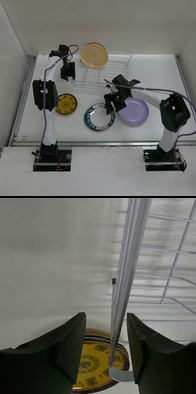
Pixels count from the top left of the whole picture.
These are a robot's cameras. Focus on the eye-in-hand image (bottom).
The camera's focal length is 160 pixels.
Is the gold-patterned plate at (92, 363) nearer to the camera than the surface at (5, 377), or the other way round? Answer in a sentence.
Of the surface at (5, 377) and the gold-patterned plate at (92, 363), the lower depth value goes to the surface at (5, 377).
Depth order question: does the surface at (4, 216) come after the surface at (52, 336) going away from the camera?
yes
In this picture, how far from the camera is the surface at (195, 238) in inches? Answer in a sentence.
From the viewpoint of this photo, the surface at (195, 238) is 7.2 in away.
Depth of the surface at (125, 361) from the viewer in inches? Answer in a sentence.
Looking through the camera, the surface at (125, 361) is about 10.7 in away.
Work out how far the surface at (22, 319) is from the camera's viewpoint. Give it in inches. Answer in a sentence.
The surface at (22, 319) sits 9.2 in from the camera.
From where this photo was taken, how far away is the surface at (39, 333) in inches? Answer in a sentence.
Measured from the camera, the surface at (39, 333) is 9.9 in away.
